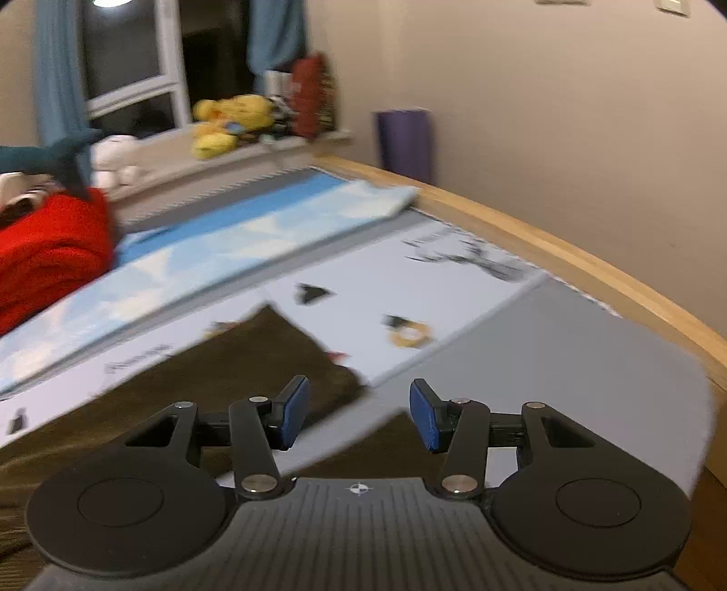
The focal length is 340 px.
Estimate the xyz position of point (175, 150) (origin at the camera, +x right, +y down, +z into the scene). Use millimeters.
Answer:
(-838, -703, 1198)

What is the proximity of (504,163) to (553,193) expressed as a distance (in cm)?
20.3

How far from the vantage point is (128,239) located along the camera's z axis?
833 mm

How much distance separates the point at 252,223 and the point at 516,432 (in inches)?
34.72

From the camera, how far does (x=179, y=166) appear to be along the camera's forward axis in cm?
112.2

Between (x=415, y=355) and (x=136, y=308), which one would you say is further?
(x=136, y=308)

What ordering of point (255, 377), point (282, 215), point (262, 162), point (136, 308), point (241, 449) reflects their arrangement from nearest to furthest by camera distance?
point (241, 449)
point (255, 377)
point (136, 308)
point (282, 215)
point (262, 162)

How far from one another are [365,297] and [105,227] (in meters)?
0.83

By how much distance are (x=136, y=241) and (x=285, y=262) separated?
566 millimetres

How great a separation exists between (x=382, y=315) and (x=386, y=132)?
96.2 cm

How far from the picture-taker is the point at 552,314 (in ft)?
1.46

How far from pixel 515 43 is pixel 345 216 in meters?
0.79

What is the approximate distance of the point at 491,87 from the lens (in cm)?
87.7

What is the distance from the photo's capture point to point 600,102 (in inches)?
24.53

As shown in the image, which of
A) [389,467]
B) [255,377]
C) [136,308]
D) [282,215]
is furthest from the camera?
[282,215]

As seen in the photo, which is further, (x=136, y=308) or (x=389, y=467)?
(x=136, y=308)

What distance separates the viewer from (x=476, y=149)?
3.438 ft

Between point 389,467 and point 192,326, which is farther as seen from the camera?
point 192,326

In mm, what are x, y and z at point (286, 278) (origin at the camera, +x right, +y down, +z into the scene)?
(-141, -57, 592)

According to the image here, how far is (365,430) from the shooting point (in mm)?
321

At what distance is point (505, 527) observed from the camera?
1.73 inches

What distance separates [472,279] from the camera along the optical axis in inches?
20.97

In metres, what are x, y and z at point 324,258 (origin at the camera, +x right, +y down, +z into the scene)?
(-0.078, -0.098, 0.632)
